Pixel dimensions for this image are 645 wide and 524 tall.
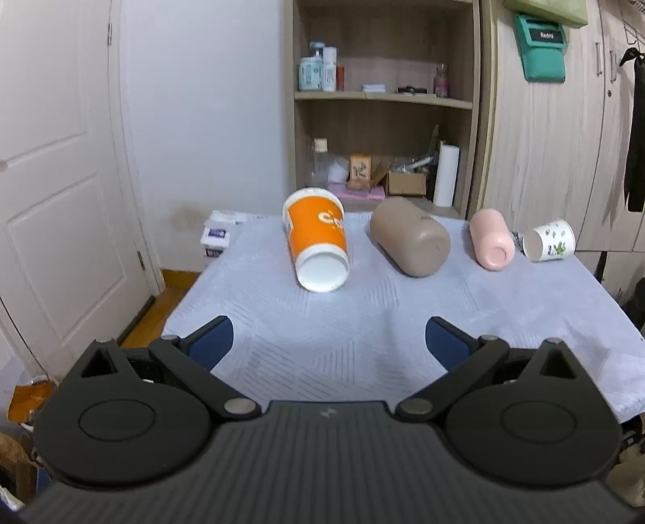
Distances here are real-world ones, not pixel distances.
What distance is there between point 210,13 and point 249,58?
28.8 cm

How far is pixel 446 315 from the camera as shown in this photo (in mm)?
304

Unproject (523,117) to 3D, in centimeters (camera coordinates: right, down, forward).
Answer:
(48.5, -32.3, 56.9)

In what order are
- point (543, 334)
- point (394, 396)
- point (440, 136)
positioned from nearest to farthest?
1. point (394, 396)
2. point (543, 334)
3. point (440, 136)

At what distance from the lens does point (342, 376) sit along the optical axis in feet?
0.786

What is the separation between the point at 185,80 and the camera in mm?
991

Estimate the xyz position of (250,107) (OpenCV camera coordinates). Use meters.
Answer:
(-0.290, -0.544, 1.038)

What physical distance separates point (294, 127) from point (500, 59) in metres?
0.551

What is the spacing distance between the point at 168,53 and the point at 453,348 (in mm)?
1379

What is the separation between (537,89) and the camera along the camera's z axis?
1.719ft

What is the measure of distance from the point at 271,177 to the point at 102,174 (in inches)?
29.63

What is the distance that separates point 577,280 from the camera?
351mm

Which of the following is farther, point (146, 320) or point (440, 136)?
point (146, 320)

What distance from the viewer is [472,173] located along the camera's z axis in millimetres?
725

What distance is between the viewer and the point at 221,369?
0.243 m

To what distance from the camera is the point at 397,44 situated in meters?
0.800

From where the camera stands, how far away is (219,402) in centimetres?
6.1

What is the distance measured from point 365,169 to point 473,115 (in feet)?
1.289

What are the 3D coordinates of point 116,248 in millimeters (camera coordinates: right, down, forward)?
(-960, -2, 1135)

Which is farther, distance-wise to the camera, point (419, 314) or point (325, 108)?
point (325, 108)

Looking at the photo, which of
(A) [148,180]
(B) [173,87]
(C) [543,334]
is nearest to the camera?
(C) [543,334]

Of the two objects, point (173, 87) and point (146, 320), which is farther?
point (146, 320)

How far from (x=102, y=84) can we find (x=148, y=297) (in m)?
1.089
